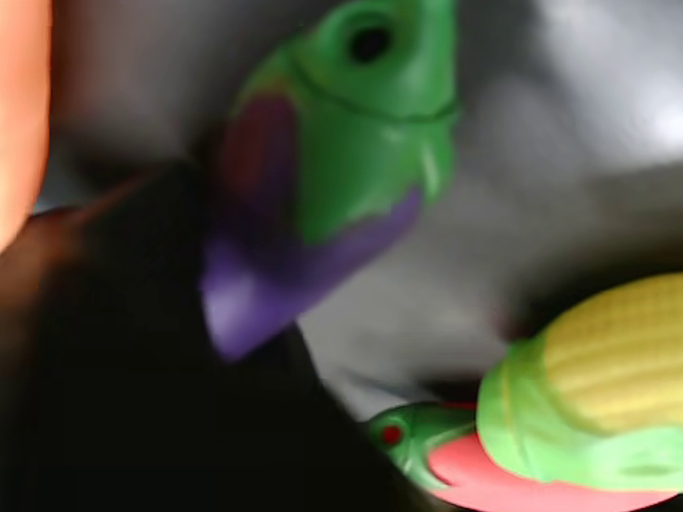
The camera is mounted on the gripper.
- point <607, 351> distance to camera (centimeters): 10
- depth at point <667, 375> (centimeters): 9
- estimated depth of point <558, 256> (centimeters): 12
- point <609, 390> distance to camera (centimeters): 10
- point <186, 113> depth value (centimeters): 11
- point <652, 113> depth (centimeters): 9
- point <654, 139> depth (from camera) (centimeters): 9
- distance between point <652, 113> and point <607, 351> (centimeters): 4
